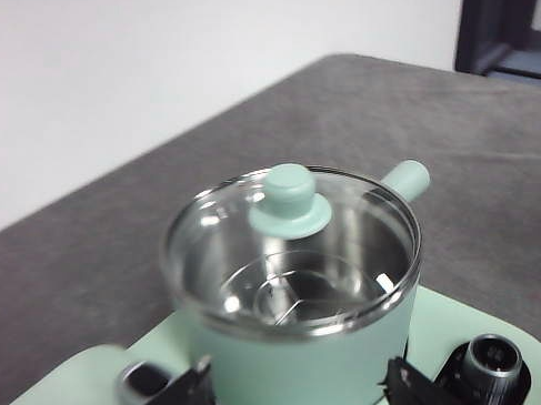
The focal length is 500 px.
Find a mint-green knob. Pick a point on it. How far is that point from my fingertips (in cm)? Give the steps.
Where the fingertips would meet: at (304, 375), depth ≈ 12.3 cm
Mint-green knob: at (293, 212), depth ≈ 28.7 cm
Forward = object depth - fingertip depth = 28.7 - 12.3 = 16.4 cm
Right of the fingertips ≈ -0.5 cm
Down from the fingertips ≈ -5.4 cm
Total distance = √(forward² + right² + down²) = √(16.4² + (-0.5)² + (-5.4)²) = 17.3 cm
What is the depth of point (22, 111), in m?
0.556
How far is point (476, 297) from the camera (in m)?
0.460
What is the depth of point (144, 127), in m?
0.692
